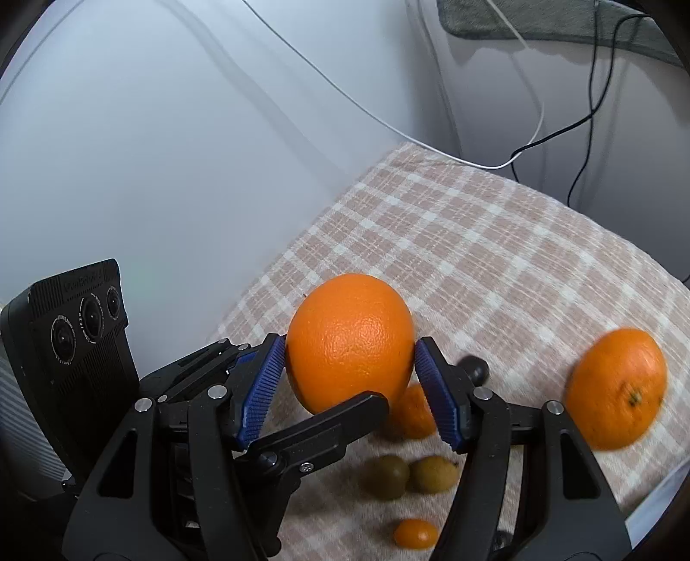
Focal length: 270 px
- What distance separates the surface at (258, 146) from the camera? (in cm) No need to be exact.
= 24
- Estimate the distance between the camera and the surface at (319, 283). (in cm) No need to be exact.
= 24
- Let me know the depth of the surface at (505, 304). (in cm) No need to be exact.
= 16
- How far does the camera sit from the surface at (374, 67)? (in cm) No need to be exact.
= 26
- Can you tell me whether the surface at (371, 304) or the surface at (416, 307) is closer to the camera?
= surface at (371, 304)
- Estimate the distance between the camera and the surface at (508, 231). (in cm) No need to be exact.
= 18
